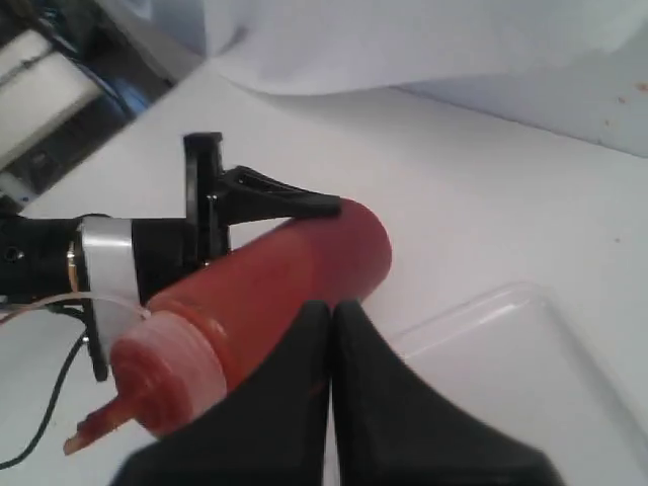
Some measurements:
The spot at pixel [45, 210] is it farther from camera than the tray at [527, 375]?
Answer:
Yes.
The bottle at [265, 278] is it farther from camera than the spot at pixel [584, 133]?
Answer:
No.
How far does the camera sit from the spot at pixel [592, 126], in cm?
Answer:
43.4 cm.
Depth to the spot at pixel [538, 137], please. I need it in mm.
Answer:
498 mm.
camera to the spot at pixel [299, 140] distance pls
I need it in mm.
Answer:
686 mm.
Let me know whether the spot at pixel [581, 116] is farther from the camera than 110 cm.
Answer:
No.
